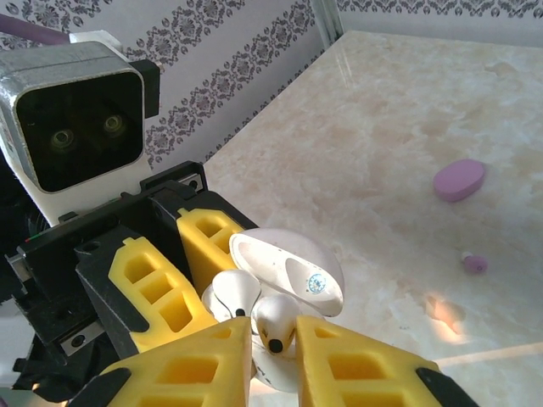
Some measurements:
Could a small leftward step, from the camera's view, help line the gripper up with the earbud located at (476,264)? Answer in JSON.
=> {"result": "no"}
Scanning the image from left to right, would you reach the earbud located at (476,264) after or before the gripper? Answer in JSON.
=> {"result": "after"}
